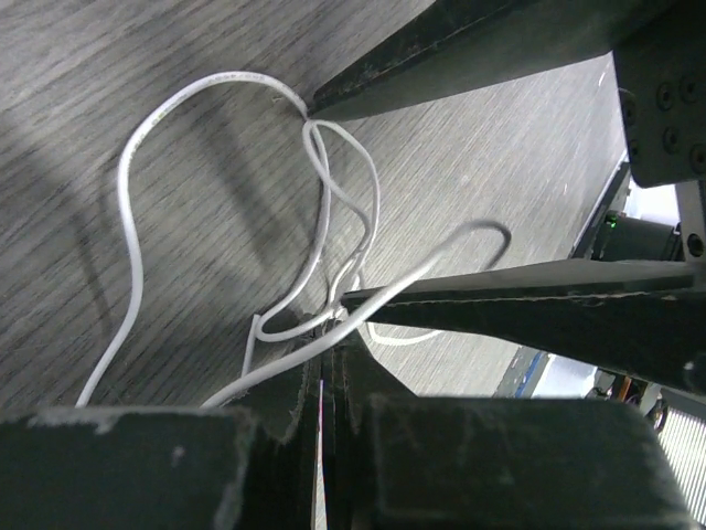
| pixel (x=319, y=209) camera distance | 14 centimetres |
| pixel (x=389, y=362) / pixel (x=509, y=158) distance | 13 centimetres |
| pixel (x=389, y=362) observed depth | 21 centimetres |
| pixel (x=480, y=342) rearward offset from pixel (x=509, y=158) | 5 centimetres |
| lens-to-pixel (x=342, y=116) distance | 12 centimetres |
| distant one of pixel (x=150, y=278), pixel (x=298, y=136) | pixel (x=298, y=136) |
